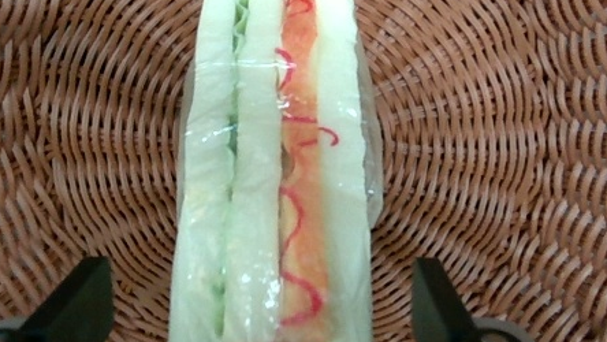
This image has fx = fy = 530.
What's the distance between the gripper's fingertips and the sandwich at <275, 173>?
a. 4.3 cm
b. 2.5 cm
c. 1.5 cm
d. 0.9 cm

a

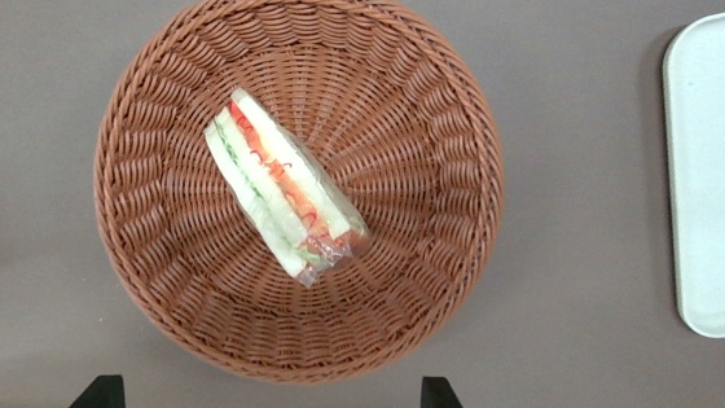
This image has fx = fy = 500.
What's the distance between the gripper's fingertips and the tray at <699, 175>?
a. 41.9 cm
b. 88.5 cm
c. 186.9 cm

a

